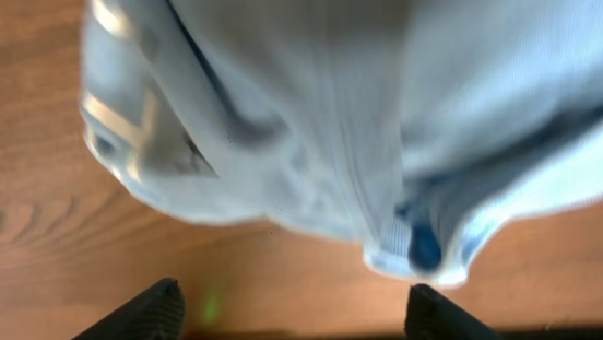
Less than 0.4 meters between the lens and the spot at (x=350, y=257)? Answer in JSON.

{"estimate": true}

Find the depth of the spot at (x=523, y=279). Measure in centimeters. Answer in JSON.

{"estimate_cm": 24.3}

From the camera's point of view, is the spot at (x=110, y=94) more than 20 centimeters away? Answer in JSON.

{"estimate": false}

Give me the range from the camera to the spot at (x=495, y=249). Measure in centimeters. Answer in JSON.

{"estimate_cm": 22.5}

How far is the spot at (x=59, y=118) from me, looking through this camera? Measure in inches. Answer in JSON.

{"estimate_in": 7.1}

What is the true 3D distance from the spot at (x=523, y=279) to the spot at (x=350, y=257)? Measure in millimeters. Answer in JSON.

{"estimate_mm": 121}

